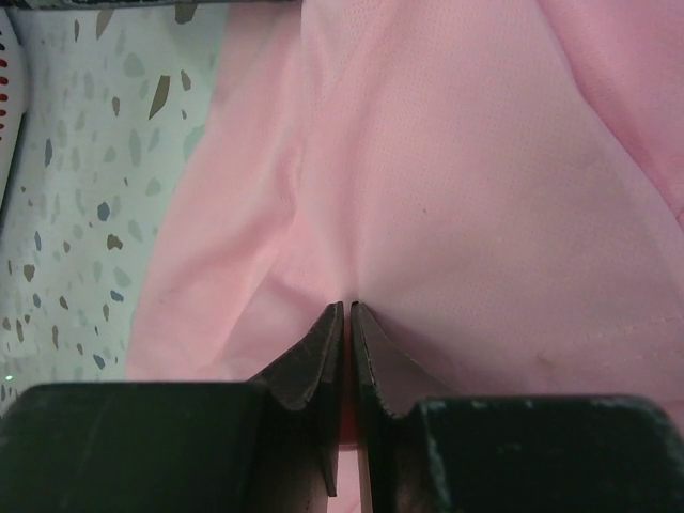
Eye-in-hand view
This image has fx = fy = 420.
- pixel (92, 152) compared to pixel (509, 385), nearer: pixel (509, 385)
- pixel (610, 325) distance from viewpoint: 4.0 in
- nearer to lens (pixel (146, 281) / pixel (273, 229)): pixel (273, 229)
